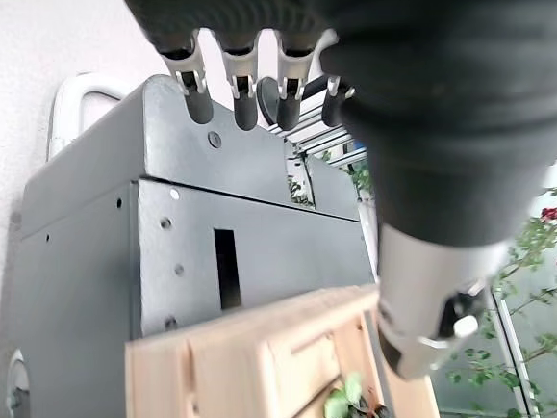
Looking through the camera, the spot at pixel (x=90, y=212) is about 0.350 m away.
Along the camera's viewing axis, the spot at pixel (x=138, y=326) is 0.259 m out.
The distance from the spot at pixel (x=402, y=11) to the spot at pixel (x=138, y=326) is 0.287 m.
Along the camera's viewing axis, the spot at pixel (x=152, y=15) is 0.075 m out.
